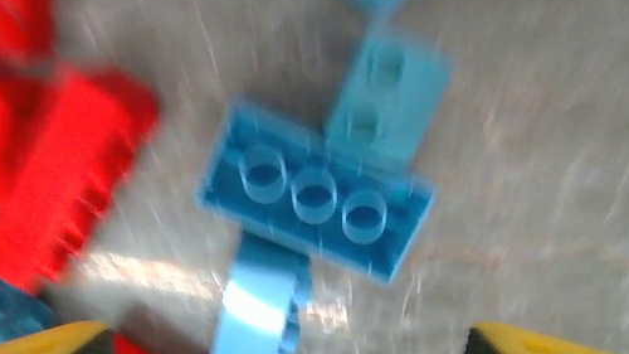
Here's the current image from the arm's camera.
1. To drag the light blue brick at (395, 86) away from the outer blue brick at (269, 285), should I pull it rightward in the picture?
Yes.
2. To slide the red lego at (93, 125) toward the light blue brick at (395, 86), which way should I push it, left or right, from the camera's view?
Right.
3. Sweeping the outer blue brick at (269, 285) away from the red lego at (93, 125) means moving it which way in the image, right or left?
Right.
4. If you rotated this photo by 180 degrees, would the outer blue brick at (269, 285) be the lower of the two, compared with the light blue brick at (395, 86)?
No.
